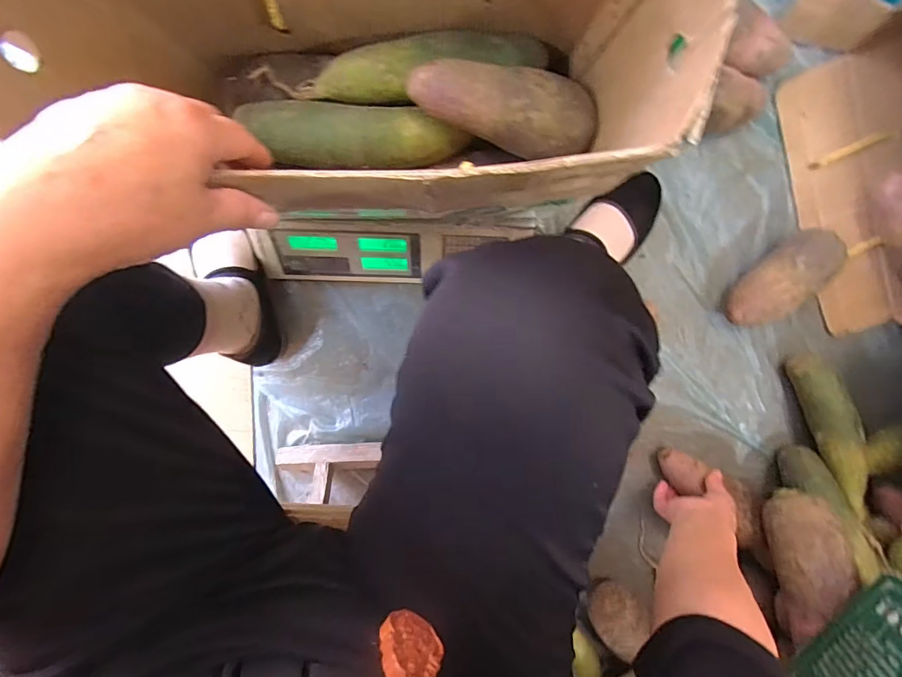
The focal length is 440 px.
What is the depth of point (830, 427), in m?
0.567
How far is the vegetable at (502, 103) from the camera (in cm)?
35.5
